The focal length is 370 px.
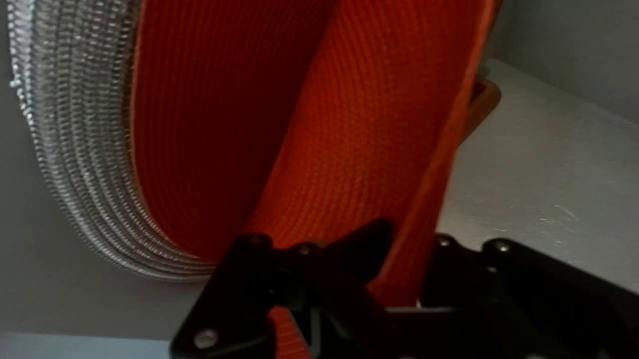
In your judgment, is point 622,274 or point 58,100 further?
point 622,274

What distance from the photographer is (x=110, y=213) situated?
20.5 cm

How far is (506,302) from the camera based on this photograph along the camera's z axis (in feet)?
0.291

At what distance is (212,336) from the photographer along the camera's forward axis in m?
0.085

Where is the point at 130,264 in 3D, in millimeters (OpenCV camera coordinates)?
(-125, 54, 239)

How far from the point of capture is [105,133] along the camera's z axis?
0.174m

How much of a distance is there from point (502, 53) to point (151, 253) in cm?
55.5

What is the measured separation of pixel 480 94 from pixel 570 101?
0.128 meters

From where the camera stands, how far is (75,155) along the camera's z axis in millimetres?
177

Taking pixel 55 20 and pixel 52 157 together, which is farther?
pixel 52 157

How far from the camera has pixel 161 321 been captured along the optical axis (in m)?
0.330

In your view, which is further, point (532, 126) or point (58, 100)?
point (532, 126)

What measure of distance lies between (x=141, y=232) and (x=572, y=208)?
49.8cm

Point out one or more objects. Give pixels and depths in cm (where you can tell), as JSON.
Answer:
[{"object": "disc", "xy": [349, 139]}, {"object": "silver woven round mat", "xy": [85, 150], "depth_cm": 17.6}]

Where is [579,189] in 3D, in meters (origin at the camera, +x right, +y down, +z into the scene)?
(0.335, 0.011, 0.476)

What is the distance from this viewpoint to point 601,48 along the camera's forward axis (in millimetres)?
449

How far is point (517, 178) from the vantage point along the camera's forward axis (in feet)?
1.646

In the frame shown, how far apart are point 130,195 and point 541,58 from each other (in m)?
0.550
